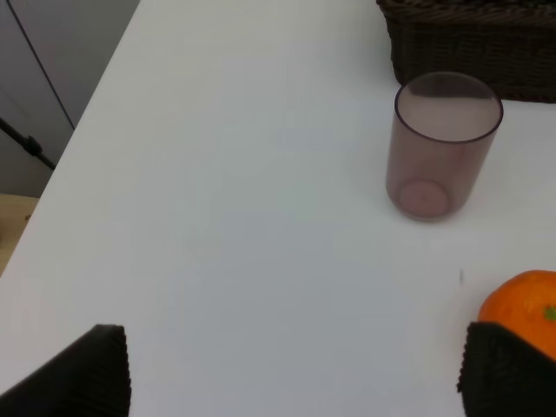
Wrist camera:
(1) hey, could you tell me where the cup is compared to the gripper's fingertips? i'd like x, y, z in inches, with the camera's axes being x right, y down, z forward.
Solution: (4.4, -3.8, 9.5)
